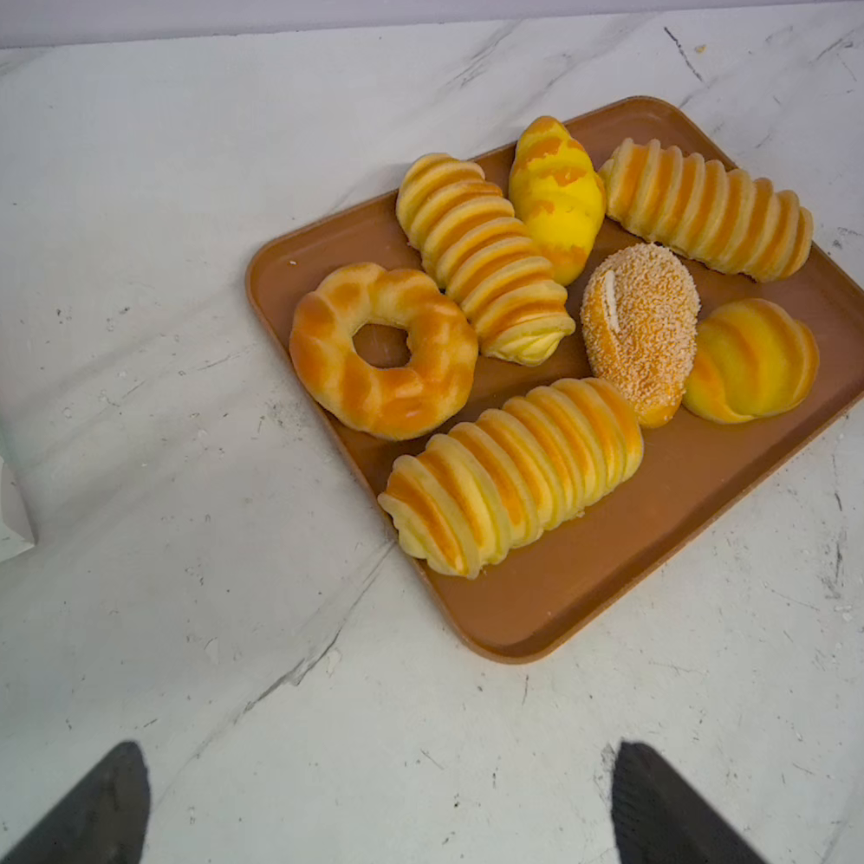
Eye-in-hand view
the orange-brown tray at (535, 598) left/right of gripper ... Right
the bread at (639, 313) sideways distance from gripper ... Right by 14.2 centimetres
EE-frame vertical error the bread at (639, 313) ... Up by 0.5 centimetres
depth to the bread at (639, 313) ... 32.2 centimetres
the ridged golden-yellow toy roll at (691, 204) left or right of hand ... Right
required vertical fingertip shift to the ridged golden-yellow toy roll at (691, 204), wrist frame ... Up by 4.8 centimetres
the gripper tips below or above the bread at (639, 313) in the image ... Below
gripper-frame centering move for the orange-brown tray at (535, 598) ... Right by 7.8 centimetres and down by 11.2 centimetres
